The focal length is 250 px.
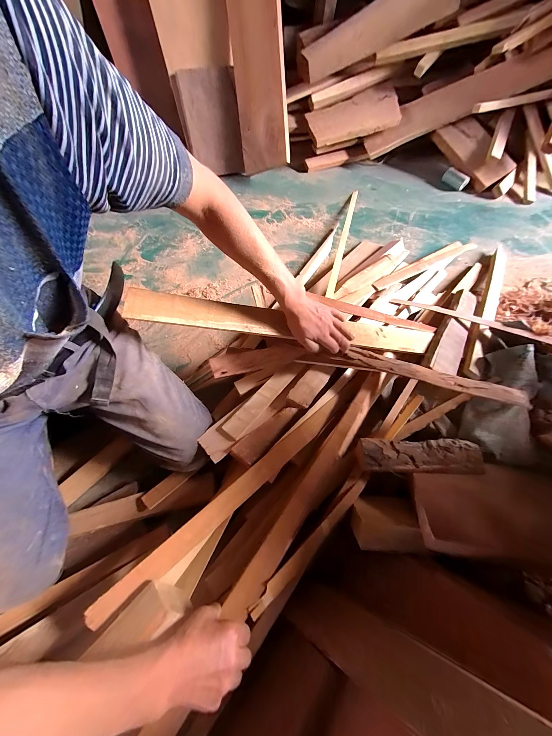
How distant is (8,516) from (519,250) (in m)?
1.71

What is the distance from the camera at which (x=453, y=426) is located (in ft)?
2.00

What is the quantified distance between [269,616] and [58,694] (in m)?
0.31

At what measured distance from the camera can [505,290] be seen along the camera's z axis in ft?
2.89

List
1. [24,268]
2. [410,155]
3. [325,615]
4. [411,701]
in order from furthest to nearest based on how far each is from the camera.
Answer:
[410,155], [325,615], [411,701], [24,268]

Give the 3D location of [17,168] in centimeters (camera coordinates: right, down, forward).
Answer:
(-18.4, -14.2, 17.6)

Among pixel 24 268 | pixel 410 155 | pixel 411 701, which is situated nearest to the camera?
pixel 24 268

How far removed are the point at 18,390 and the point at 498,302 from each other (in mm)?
1272

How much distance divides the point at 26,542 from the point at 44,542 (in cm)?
2.6

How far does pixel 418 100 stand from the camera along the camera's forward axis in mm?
1171

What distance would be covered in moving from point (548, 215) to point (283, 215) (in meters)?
1.20

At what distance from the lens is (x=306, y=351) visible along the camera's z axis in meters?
0.60

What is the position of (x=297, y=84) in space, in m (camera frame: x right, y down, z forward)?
(0.101, -1.316, 1.145)

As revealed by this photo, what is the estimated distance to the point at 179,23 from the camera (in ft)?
3.33

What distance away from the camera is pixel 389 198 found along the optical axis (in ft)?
3.76

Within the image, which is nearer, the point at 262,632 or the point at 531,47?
the point at 262,632

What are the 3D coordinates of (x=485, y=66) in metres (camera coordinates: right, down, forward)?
(0.948, -1.367, 1.119)

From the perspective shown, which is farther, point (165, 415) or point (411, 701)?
point (165, 415)

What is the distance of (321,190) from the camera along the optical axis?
1172 millimetres

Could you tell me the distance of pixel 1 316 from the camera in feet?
0.69

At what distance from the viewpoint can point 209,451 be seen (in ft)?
1.64

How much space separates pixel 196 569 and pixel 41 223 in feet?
1.84
